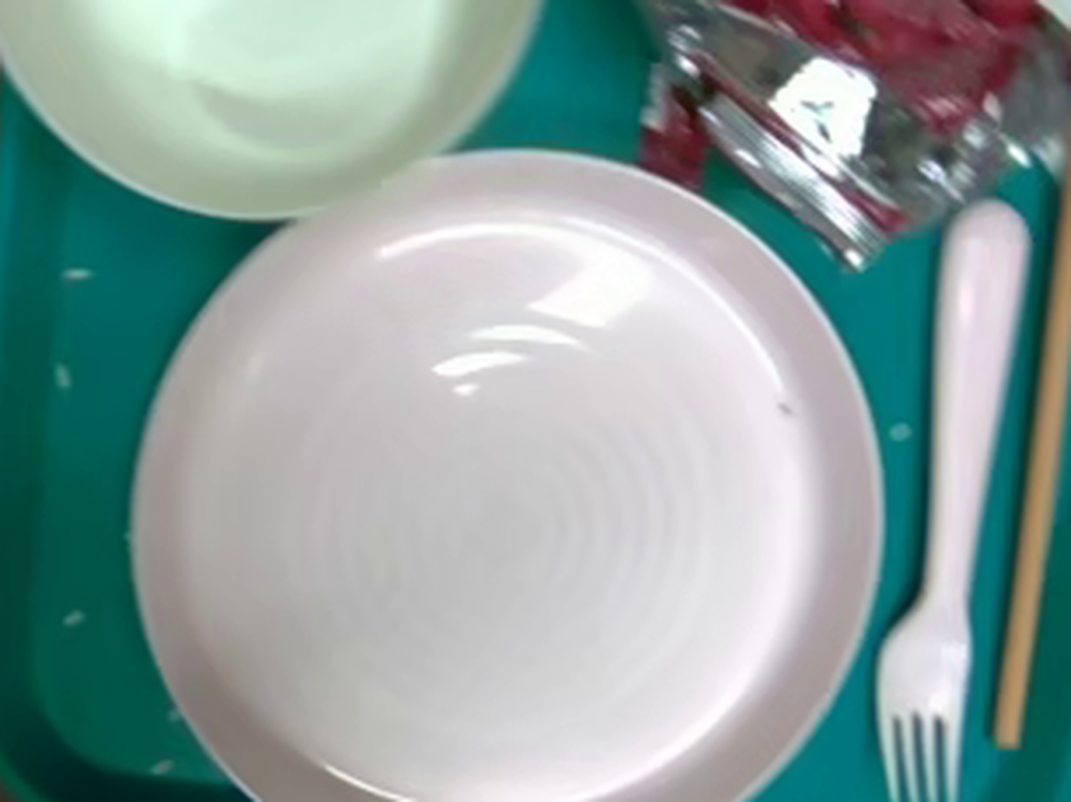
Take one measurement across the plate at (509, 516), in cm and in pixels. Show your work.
True span ~ 18.7 cm
Edges: (168, 686), (848, 364)
Span in pixels = sqrt((848 - 168)**2 + (686 - 364)**2) = 752 px
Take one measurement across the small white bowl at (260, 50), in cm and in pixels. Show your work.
True span ~ 10.5 cm
Edges: (5, 64), (516, 64)
Span in pixels = 516 - 5 = 511 px
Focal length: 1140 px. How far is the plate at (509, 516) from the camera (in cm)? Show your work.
Distance = focal length * true span / span in pixels = 1140 * 18.7 / 752 = 28.3 cm
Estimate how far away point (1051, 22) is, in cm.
22.9
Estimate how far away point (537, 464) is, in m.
0.298
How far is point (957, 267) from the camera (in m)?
0.288
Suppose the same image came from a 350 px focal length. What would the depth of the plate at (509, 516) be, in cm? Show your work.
Distance = focal length * true span / span in pixels = 350 * 18.7 / 752 = 8.7 cm
